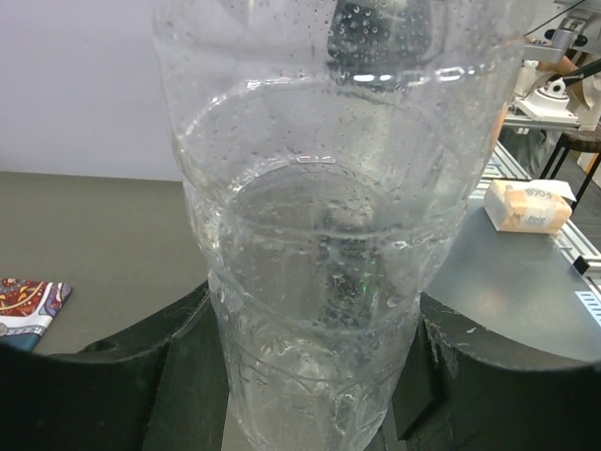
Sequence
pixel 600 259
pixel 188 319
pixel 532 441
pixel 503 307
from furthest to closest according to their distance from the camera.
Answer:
1. pixel 600 259
2. pixel 503 307
3. pixel 188 319
4. pixel 532 441

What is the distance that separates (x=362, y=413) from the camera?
0.114m

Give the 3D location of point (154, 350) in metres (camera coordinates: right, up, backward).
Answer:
(-0.026, -0.023, -0.070)

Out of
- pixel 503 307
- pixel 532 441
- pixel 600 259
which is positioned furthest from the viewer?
pixel 600 259

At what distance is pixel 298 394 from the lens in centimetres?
10.8

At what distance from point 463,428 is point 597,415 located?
0.035m

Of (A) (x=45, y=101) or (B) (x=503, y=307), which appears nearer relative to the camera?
(B) (x=503, y=307)

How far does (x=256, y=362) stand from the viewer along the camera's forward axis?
11.0 centimetres

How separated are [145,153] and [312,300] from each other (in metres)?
0.832

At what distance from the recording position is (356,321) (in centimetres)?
9.9

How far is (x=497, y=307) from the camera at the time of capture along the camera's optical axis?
643mm

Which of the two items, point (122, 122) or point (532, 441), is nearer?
point (532, 441)

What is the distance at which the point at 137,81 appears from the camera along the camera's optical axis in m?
0.741

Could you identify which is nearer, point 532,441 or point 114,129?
point 532,441

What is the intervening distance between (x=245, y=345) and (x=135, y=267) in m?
0.588

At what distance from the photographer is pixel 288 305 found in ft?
0.322

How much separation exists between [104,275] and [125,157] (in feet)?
1.071

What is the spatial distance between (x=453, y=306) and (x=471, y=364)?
621 millimetres

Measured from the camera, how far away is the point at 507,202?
0.773 metres

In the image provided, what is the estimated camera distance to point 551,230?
79.7 centimetres

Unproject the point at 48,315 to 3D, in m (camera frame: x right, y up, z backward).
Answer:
(-0.353, -0.126, -0.541)

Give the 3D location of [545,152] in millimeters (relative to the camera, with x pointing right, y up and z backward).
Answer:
(1143, 341, -1762)

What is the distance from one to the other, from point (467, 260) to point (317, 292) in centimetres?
70.9
